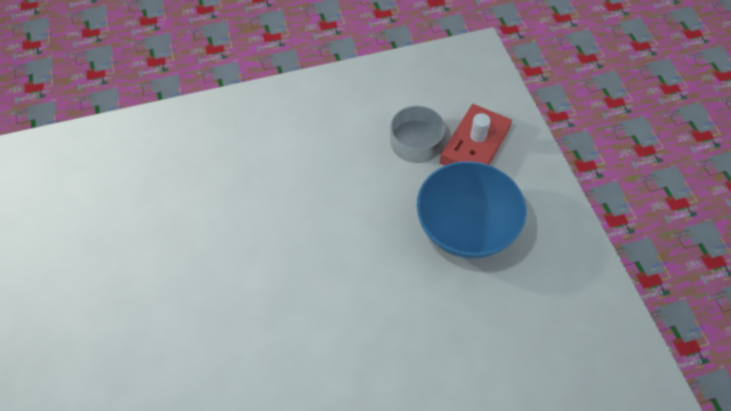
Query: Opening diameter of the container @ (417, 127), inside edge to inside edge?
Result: Approximately 72 millimeters.
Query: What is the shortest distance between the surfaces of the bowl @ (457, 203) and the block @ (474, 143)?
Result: Approximately 15 millimeters.
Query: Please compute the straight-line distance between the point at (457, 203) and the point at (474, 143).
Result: Approximately 94 millimeters.
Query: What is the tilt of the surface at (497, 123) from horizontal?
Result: Approximately 0°.
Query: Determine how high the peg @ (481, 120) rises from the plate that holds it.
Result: Approximately 36 millimeters.
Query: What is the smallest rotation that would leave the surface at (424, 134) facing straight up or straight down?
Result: Approximately 0°.
